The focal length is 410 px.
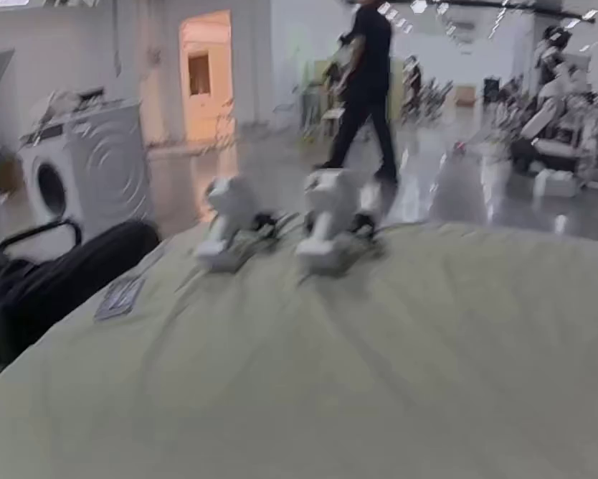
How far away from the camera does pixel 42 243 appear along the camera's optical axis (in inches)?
59.96

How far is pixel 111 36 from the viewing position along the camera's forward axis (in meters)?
6.342

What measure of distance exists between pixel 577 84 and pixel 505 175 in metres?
1.237

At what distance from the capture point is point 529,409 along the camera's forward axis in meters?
0.385

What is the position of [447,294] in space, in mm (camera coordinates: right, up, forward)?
(249, -90, 653)

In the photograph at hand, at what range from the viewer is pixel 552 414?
370 mm

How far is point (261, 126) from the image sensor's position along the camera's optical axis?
6.973m

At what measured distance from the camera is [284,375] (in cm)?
50.2

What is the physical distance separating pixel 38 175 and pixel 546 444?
104.79 inches

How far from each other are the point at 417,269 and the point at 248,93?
22.114 ft

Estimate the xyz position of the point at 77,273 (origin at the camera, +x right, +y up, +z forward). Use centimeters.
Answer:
(-50.0, -5.3, 84.4)

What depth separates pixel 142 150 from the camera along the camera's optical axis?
2454mm

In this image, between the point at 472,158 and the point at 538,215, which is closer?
the point at 538,215

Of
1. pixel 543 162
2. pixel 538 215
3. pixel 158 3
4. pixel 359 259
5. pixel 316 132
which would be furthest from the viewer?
pixel 158 3

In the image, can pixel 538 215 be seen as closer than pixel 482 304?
No

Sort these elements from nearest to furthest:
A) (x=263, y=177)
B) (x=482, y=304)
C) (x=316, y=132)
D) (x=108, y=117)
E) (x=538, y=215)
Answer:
(x=482, y=304)
(x=108, y=117)
(x=538, y=215)
(x=263, y=177)
(x=316, y=132)

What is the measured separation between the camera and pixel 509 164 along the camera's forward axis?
391.0 cm

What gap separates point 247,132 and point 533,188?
16.231ft

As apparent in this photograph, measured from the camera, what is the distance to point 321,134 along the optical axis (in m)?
5.714

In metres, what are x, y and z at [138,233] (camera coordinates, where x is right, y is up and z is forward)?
(-0.397, 0.027, 0.976)

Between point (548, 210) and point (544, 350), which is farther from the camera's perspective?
point (548, 210)

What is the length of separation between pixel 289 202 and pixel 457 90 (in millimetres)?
4325

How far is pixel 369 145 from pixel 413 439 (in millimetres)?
4963
